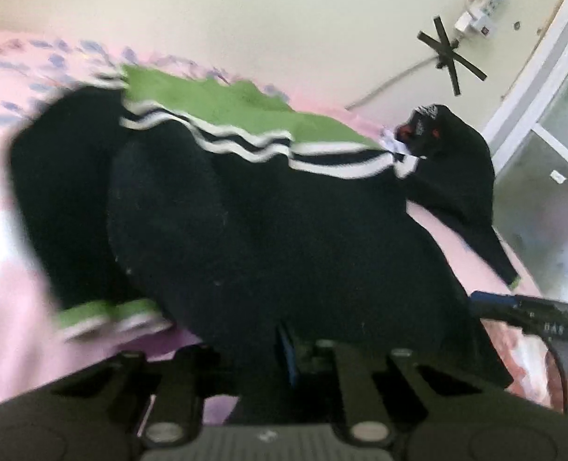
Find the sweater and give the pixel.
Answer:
(258, 225)

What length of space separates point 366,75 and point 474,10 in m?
0.280

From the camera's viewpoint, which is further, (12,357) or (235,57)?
(235,57)

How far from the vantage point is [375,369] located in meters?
0.082

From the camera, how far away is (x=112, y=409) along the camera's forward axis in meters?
0.061

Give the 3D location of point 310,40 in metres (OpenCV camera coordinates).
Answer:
(0.051, -0.343, 0.560)

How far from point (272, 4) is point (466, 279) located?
51.5cm

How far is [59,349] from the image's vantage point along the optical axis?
0.447 feet

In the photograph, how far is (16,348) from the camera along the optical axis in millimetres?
123

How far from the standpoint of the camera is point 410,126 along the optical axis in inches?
23.15

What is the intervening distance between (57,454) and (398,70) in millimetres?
758

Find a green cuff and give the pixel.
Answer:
(104, 312)

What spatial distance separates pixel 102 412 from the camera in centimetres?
5.8

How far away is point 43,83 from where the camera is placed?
295 millimetres

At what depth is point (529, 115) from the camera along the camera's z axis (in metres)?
0.674

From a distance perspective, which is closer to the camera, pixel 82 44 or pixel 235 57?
pixel 82 44

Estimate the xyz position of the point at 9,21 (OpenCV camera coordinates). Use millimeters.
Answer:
(-443, -356, 357)

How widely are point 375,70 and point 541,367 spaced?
1.950ft
